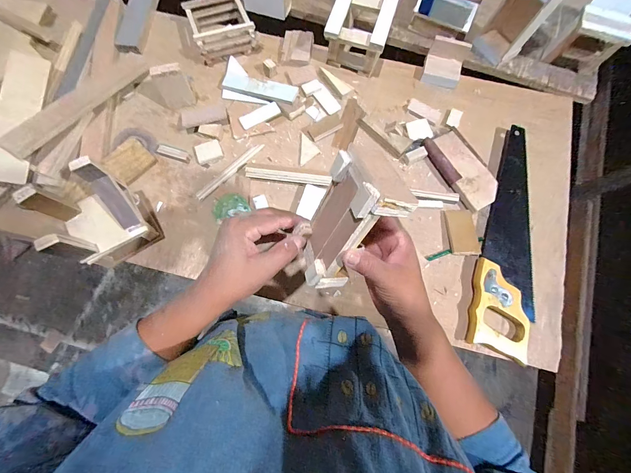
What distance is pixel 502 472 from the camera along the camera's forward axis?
26.9 cm

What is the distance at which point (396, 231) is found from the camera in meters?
0.299

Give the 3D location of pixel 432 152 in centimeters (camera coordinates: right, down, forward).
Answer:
(21.7, -15.6, 53.5)

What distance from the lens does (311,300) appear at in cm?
48.0

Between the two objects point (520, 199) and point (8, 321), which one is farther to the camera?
point (8, 321)

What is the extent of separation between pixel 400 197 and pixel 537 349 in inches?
17.53

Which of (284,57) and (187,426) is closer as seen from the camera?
(187,426)

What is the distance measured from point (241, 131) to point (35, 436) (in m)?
0.491

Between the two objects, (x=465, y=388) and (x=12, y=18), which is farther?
(x=12, y=18)

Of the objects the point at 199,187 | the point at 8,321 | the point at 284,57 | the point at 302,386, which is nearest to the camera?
the point at 302,386

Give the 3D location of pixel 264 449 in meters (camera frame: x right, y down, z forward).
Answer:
(-0.035, 0.146, 0.194)

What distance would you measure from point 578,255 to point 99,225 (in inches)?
63.35

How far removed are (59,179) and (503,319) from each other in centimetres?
80.5

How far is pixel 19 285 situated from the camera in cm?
116.6

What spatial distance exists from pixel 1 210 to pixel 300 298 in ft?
1.768

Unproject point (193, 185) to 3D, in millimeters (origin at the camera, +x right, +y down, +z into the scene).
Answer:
(-226, -95, 528)

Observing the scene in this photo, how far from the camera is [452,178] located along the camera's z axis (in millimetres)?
521

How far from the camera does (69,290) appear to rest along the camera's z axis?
3.978 ft

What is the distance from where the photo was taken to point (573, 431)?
1029 mm

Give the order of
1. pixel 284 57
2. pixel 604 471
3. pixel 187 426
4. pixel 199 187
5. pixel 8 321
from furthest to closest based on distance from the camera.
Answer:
pixel 8 321 → pixel 604 471 → pixel 284 57 → pixel 199 187 → pixel 187 426

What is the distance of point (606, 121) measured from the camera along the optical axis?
1.330m

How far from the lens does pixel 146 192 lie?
521 mm

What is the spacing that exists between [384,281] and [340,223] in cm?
7.0
